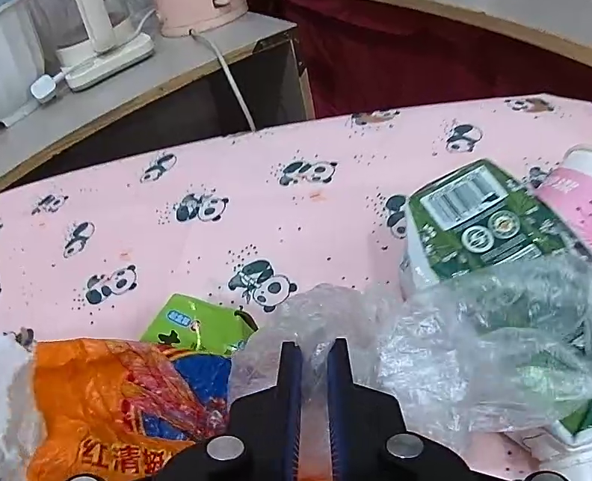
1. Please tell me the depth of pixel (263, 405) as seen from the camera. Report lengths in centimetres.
9.1 centimetres
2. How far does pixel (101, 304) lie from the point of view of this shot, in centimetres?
24.9 centimetres
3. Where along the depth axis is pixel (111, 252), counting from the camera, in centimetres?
28.1 centimetres
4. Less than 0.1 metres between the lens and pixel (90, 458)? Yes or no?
no
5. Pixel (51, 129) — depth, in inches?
20.2 inches
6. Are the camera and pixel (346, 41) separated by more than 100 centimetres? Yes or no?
no
